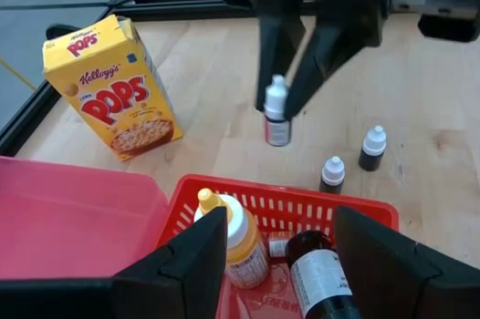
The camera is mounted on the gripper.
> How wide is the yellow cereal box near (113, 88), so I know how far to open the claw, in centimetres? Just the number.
7.6
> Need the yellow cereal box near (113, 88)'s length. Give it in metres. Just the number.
0.127
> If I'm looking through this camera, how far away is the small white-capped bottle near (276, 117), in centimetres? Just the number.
19.1
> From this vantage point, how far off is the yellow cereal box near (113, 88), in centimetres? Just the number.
24.9
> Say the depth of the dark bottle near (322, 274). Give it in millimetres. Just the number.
173
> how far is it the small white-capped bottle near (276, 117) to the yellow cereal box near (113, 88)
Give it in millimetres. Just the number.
150
